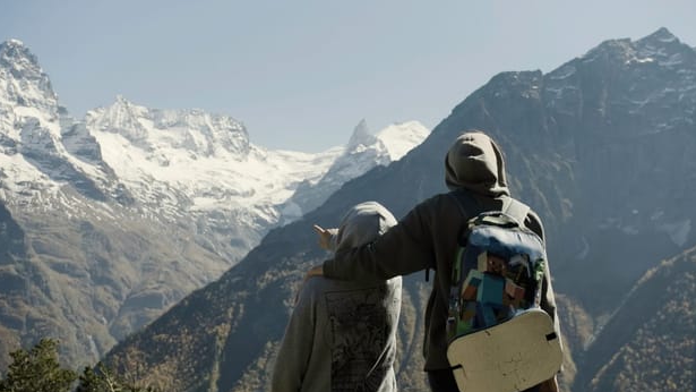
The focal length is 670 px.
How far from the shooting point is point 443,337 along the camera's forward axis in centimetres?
513

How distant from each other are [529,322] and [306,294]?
1.82 meters

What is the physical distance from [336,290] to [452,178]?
51.3 inches

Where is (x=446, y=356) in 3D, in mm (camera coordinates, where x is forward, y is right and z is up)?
(5061, 739, -1202)

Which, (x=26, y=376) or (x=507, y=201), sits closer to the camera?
(x=507, y=201)

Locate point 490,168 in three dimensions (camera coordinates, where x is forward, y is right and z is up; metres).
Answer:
(5.30, 1.12, 0.22)

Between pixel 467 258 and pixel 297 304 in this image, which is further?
pixel 297 304

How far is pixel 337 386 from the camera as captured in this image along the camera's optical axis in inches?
218

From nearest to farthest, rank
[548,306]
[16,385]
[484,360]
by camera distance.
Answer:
1. [484,360]
2. [548,306]
3. [16,385]

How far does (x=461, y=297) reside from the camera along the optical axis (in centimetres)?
462

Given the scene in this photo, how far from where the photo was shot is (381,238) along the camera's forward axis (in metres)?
5.06

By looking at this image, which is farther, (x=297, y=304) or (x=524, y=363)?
(x=297, y=304)

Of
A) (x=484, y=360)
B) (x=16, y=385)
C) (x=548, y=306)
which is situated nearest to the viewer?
(x=484, y=360)

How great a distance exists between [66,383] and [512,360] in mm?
29648

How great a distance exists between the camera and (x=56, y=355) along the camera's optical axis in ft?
103

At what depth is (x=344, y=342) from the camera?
5564 mm

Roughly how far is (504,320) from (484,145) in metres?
1.53

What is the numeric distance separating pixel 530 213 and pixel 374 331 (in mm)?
1631

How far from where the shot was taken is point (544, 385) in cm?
515

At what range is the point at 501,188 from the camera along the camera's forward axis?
5.40 meters

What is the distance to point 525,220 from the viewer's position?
543 cm

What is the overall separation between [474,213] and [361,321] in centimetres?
134

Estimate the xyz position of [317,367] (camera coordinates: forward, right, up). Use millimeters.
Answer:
(5529, -251, -1407)
